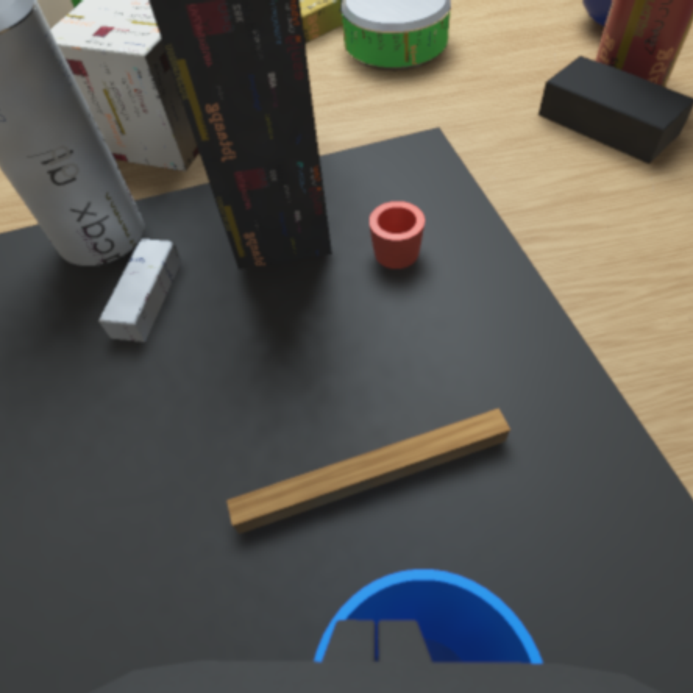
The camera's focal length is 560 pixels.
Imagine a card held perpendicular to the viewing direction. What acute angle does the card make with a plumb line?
roughly 54 degrees
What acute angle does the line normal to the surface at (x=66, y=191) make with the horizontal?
roughly 0 degrees
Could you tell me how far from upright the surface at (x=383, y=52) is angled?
roughly 0 degrees
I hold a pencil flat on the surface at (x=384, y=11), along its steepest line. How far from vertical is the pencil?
roughly 90 degrees
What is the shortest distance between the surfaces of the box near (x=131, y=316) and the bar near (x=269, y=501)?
roughly 11 cm
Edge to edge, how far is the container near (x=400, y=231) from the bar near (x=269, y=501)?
roughly 11 cm
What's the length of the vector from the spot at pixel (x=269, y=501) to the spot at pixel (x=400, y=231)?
roughly 18 cm
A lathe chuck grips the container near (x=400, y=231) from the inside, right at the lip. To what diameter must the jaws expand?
roughly 2 cm
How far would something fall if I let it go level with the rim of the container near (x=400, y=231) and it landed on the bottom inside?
roughly 2 cm
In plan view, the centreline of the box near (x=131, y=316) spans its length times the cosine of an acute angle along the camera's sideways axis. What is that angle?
roughly 80 degrees
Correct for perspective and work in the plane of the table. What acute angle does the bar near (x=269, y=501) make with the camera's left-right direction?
roughly 18 degrees
